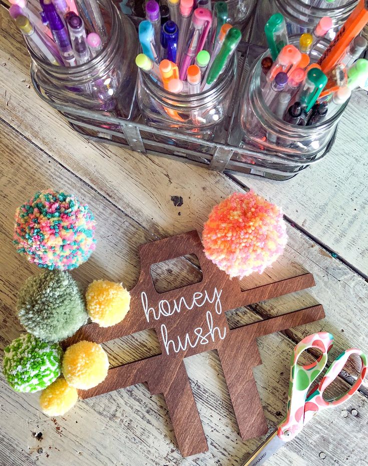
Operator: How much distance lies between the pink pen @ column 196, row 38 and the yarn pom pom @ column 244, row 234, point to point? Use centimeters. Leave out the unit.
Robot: 16.1
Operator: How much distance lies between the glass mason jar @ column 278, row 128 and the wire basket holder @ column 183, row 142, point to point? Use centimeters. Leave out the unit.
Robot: 9.7
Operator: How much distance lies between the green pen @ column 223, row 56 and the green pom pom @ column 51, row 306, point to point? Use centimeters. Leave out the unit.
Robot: 24.3
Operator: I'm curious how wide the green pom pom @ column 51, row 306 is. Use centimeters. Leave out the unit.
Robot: 5.8
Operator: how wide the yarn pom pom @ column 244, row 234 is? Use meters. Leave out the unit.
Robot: 0.071
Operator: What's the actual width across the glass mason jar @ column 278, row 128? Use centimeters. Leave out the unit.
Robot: 7.7
